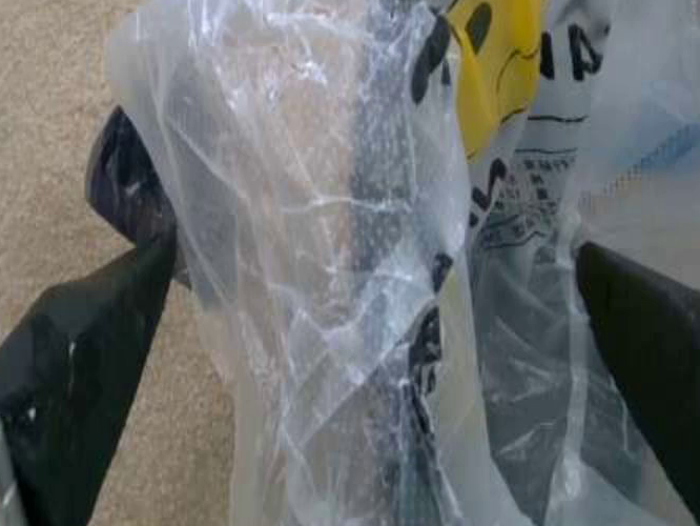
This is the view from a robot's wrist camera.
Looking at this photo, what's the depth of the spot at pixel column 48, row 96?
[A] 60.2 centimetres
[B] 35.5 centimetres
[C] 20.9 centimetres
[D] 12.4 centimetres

[B] 35.5 centimetres

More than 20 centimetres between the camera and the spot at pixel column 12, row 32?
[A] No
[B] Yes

[B] Yes

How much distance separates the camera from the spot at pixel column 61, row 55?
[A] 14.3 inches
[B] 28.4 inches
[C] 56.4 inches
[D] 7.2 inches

[A] 14.3 inches

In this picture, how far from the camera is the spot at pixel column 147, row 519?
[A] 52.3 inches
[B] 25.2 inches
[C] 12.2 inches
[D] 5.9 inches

[C] 12.2 inches

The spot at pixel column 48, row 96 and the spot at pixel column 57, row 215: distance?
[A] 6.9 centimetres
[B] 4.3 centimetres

[A] 6.9 centimetres

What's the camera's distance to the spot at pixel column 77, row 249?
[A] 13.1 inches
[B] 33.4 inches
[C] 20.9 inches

[A] 13.1 inches

